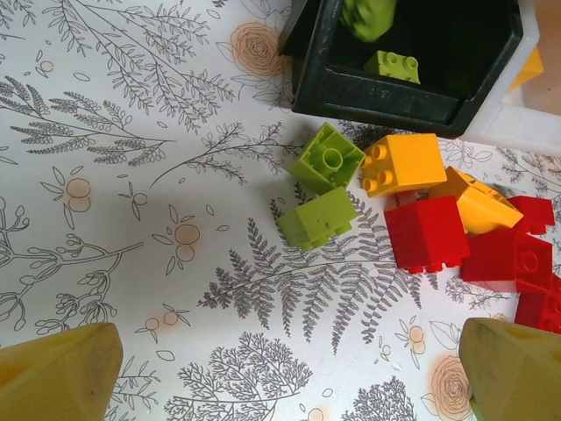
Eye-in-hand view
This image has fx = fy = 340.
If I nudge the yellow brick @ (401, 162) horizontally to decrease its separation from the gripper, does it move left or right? left
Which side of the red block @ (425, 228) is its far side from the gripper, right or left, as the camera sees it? right
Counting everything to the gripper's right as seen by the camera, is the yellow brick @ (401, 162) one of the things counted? yes
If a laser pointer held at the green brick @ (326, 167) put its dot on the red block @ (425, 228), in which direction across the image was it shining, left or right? right
